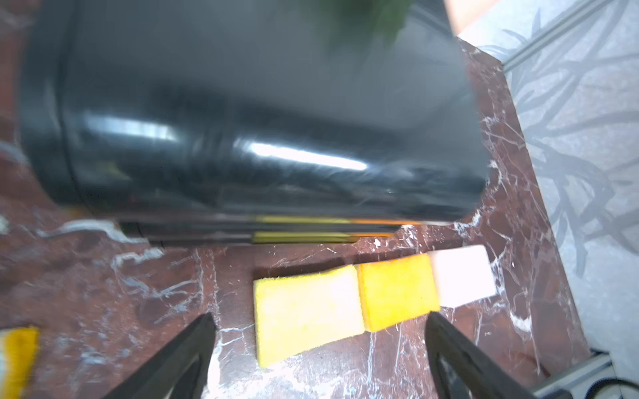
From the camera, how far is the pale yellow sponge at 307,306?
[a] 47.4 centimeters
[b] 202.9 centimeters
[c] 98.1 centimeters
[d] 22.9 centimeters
d
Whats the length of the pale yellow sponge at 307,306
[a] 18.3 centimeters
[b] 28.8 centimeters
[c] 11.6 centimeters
c
